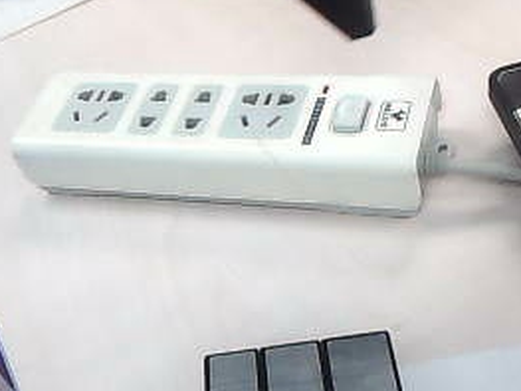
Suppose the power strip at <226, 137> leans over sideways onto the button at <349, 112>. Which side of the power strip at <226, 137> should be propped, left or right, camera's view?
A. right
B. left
A
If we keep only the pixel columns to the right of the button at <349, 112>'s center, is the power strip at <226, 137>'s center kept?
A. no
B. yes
A
